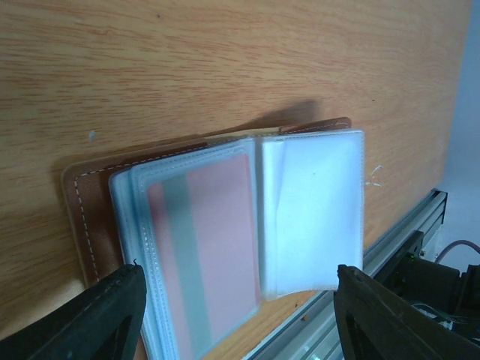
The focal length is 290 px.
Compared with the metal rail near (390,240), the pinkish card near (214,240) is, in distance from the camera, closer.
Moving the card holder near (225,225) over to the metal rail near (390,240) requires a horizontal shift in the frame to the right.
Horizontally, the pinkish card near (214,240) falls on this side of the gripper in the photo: left
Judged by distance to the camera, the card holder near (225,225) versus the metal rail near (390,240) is closer.
